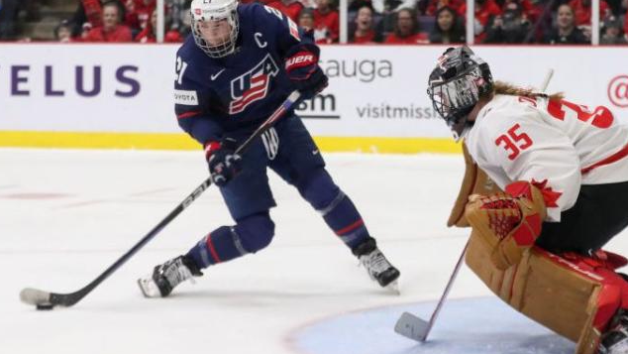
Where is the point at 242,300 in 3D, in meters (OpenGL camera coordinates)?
(-0.21, -0.37, -8.56)

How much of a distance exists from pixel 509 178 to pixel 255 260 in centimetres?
359

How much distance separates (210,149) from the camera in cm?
844

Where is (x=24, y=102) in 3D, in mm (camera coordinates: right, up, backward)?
(-1982, 508, -19632)

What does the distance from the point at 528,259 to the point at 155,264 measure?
363 cm

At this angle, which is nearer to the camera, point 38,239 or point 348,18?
point 38,239

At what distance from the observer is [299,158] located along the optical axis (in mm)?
8838

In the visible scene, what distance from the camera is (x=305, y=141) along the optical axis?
29.2ft

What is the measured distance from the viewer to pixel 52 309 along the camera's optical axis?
8.28m

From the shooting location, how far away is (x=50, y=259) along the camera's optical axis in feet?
33.8

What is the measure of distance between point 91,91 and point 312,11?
177 cm

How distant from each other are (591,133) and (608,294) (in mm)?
482

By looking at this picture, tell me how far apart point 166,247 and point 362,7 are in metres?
7.58

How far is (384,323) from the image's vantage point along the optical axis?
7.71 m

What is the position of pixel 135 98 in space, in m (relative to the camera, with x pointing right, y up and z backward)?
(-1.20, 0.52, -19.19)

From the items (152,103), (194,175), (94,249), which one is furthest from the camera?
(152,103)

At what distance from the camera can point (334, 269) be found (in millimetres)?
9746

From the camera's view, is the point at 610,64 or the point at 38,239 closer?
the point at 38,239

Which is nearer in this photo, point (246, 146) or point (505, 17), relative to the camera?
point (246, 146)

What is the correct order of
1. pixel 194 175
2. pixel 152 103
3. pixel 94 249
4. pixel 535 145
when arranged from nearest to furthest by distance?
pixel 535 145 → pixel 94 249 → pixel 194 175 → pixel 152 103

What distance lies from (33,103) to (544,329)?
12.5m

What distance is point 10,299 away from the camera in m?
8.66

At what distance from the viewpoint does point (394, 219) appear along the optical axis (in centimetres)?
1230
